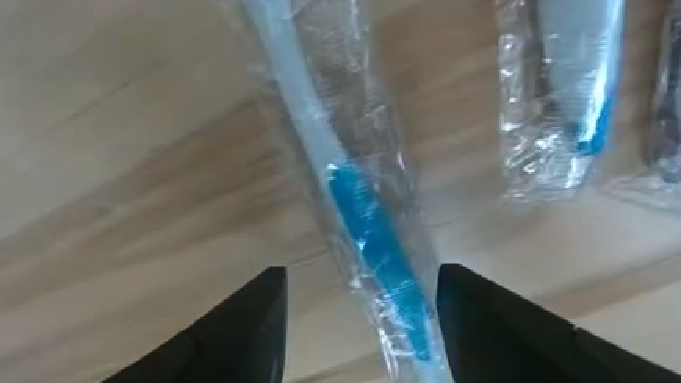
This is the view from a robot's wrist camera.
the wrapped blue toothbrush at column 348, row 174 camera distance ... 0.097 m
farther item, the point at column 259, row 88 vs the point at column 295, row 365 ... The point at column 295, row 365
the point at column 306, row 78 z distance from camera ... 0.087 m
